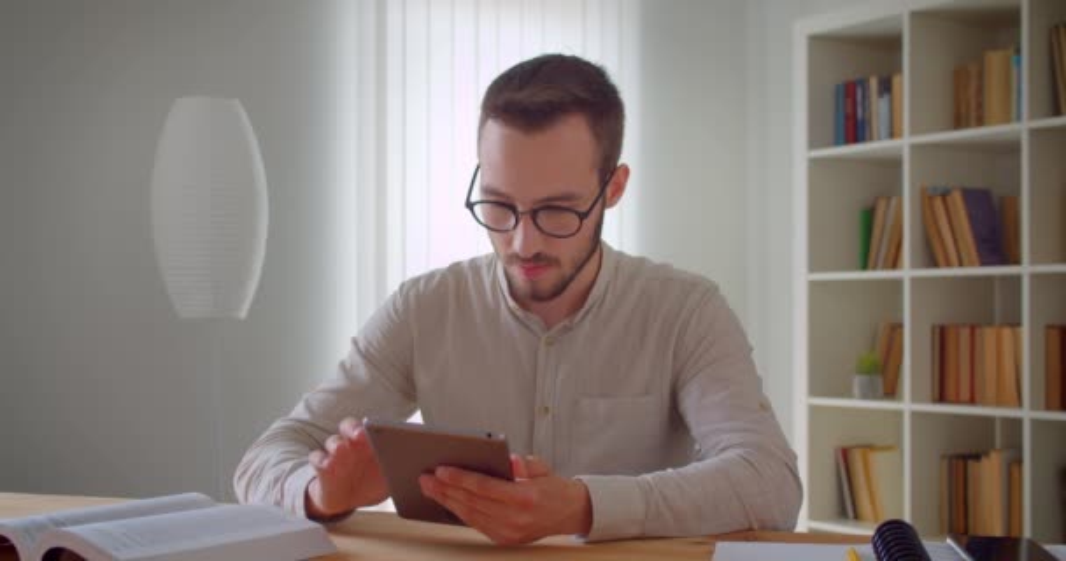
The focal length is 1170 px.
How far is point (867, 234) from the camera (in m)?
3.686
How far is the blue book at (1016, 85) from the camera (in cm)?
319.3
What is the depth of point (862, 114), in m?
3.619
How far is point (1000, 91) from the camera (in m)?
3.264
